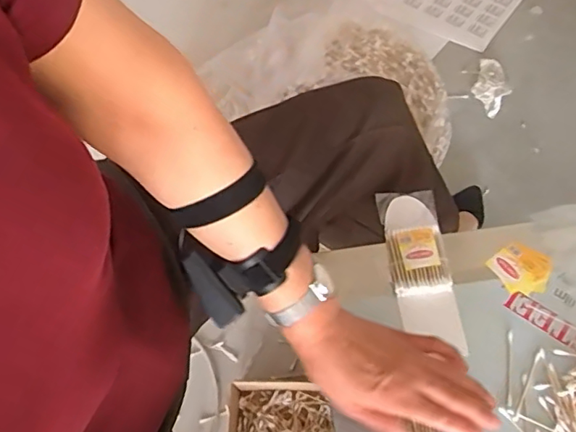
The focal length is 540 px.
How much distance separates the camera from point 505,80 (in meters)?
1.18

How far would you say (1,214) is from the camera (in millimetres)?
205

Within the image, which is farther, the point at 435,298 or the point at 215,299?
the point at 435,298

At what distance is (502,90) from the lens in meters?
1.18

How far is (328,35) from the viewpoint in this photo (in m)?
1.00

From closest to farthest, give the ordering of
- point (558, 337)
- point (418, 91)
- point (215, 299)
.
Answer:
point (215, 299) → point (558, 337) → point (418, 91)

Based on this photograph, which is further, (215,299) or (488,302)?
(488,302)

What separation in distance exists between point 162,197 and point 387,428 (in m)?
0.28

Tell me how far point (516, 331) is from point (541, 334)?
0.077 ft

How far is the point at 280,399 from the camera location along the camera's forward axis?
959mm

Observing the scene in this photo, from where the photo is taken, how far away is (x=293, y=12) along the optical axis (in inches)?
39.51

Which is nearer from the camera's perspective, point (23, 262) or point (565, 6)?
point (23, 262)

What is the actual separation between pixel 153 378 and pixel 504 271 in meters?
0.37

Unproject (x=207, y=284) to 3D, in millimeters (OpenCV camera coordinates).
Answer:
(-66, 56, 437)

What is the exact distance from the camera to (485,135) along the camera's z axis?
1183 millimetres

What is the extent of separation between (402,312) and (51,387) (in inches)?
15.09

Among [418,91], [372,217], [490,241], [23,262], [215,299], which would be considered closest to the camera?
[23,262]

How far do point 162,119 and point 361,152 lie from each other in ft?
1.00

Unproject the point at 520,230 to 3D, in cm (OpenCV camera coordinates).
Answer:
(25.5, 1.5, 58.7)

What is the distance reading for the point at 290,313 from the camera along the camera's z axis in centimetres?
44.7

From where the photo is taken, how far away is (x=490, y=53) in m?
1.23

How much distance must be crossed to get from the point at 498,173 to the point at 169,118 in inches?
37.35

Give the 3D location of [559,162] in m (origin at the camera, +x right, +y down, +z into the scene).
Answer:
(0.565, -0.111, 1.116)
